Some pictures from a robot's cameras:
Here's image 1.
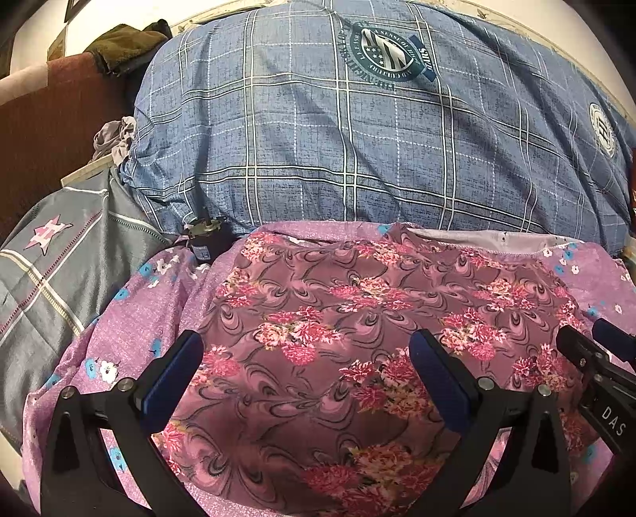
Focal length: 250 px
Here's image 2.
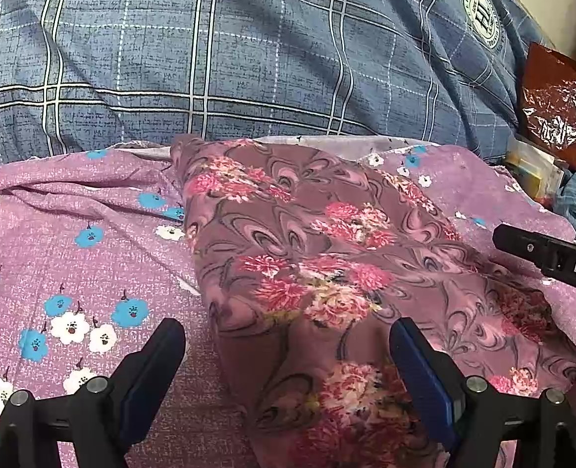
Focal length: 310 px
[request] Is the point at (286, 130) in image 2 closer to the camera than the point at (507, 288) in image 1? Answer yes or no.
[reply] No.
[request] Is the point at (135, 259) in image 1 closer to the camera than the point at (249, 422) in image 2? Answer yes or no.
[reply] No.
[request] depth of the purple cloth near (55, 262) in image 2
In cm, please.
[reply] 16.1cm.
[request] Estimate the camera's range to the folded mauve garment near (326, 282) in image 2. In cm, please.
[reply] 14.5cm.
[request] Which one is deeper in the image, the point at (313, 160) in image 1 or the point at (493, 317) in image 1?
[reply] The point at (313, 160) in image 1.
